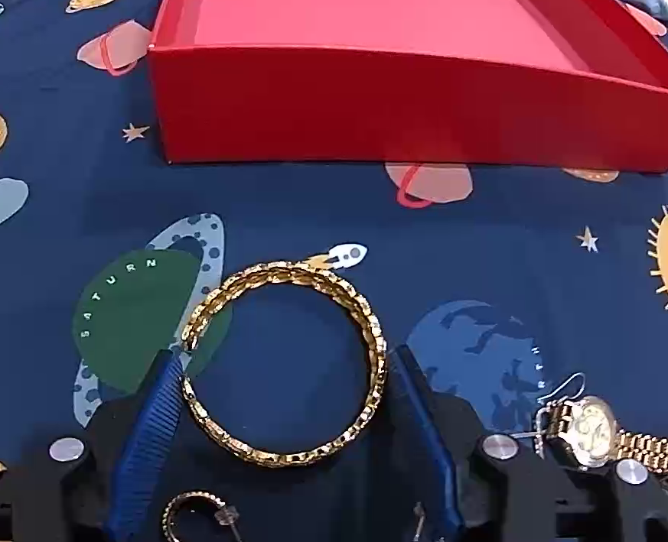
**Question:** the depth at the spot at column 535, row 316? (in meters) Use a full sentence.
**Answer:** The spot at column 535, row 316 is at a depth of 0.149 m.

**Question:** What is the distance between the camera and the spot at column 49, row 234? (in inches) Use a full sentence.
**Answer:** Along the camera's viewing axis, the spot at column 49, row 234 is 5.5 in out.

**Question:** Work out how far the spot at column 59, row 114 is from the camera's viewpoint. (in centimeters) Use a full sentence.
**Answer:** Measured from the camera, the spot at column 59, row 114 is 17.0 cm away.

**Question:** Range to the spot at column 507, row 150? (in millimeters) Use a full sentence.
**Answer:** From the viewpoint of this photo, the spot at column 507, row 150 is 175 mm away.

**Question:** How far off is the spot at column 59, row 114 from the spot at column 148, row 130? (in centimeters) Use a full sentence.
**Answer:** The direct distance between the spot at column 148, row 130 and the spot at column 59, row 114 works out to 4.7 cm.

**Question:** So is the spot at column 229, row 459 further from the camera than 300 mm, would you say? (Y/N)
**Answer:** N

